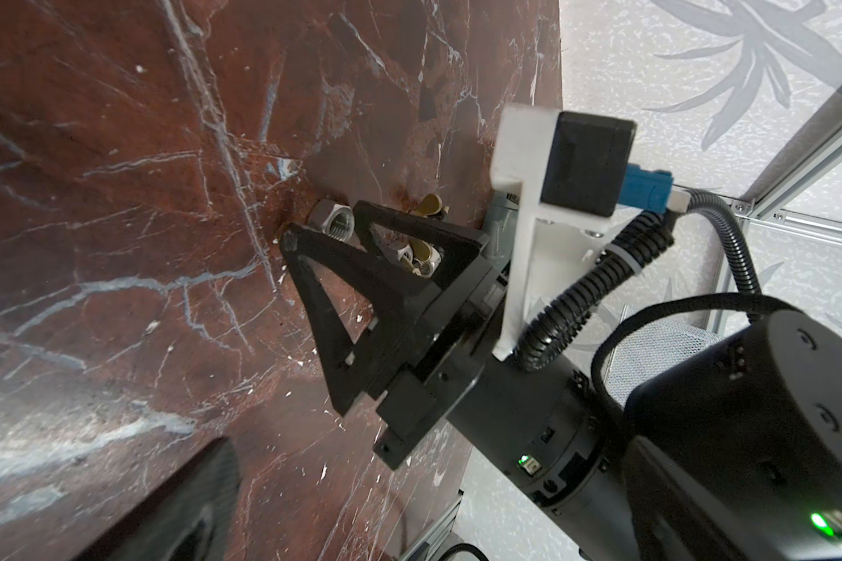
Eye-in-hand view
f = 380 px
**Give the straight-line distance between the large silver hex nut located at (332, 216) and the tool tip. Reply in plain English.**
That's about 12.8 centimeters.

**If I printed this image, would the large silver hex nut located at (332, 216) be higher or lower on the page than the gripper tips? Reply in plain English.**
In the image, the large silver hex nut located at (332, 216) appears higher than the gripper tips.

